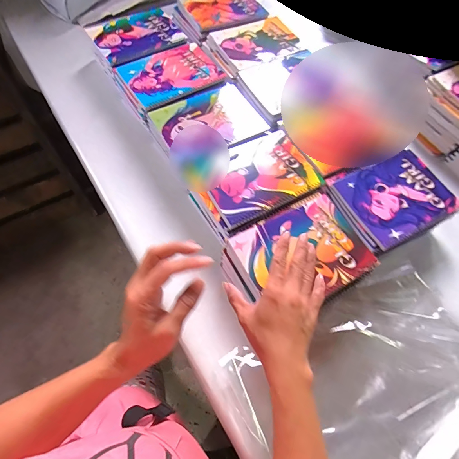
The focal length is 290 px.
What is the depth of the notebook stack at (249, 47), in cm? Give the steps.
Edge pixels: (214, 53), (289, 28)
Physical size ≈ 19.6 cm
Size in pixels = √((289 - 214)² + (53 - 28)²) = 79 px
Distance = focal length · physical size / size in pixels = 290 · 19.6 / 79 = 71.9 cm
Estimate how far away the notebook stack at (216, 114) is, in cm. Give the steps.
Edge pixels: (163, 139), (252, 106)
Physical size ≈ 19.6 cm
Size in pixels = √((252 - 163)² + (139 - 106)²) = 95 px
Distance = focal length · physical size / size in pixels = 290 · 19.6 / 95 = 59.8 cm
